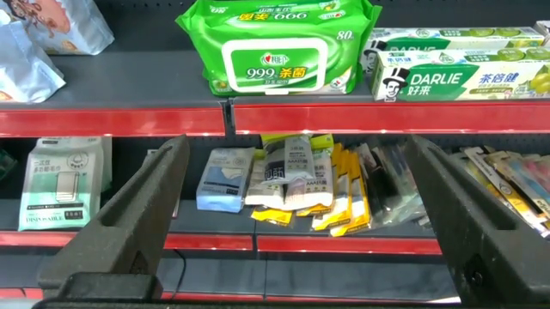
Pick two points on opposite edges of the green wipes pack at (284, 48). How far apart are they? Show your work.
Physical size ~ 18.5 cm
Edge pixels: (196, 48), (362, 48)
Apparent size = 362 - 196 = 166 px
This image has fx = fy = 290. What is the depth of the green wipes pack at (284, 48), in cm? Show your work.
Distance from the camera = focal length * physical size / apparent size = 290 * 18.5 / 166 = 32.3 cm
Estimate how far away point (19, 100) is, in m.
0.40
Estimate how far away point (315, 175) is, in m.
0.71
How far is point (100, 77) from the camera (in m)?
0.45
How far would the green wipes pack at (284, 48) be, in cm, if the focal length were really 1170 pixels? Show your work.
Distance from the camera = focal length * physical size / apparent size = 1170 * 18.5 / 166 = 130.4 cm
